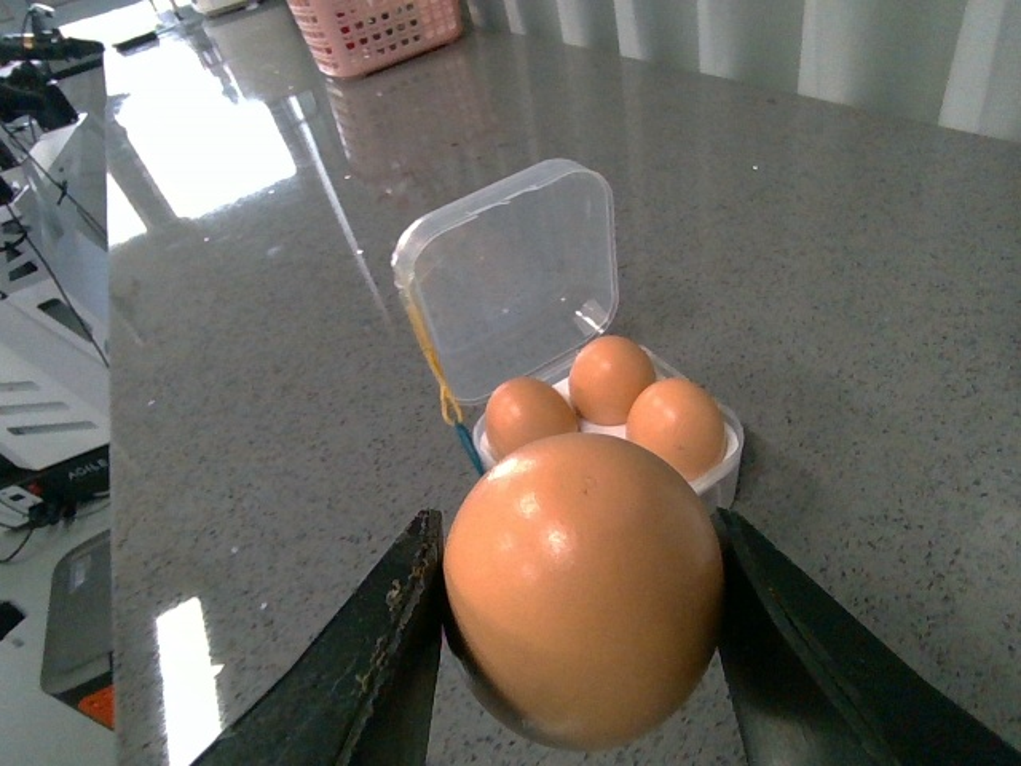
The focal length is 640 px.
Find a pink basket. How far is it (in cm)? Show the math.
Position in the image: (374, 31)
Edge pixels: (305, 39), (457, 39)
Apparent span = 457 − 305 = 152 px
Actual span ≈ 24.4 cm
Distance = focal length × actual span / apparent span = 640 × 24.4 / 152 = 102.7 cm
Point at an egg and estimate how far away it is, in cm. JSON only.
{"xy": [581, 589], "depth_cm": 7.9}
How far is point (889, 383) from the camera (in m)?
0.312
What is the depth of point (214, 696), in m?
0.270
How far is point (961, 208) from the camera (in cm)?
40.1
